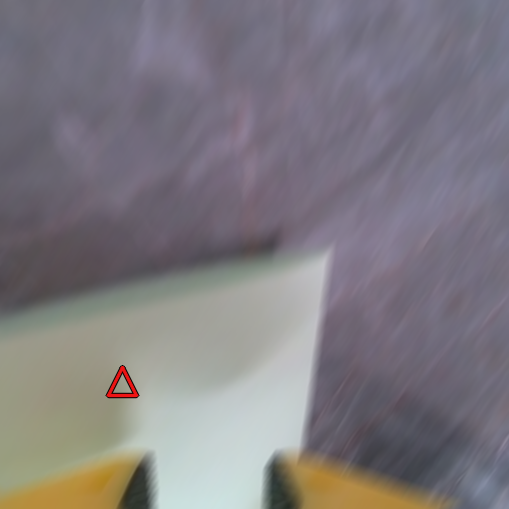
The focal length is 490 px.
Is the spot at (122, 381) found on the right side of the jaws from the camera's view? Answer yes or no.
no
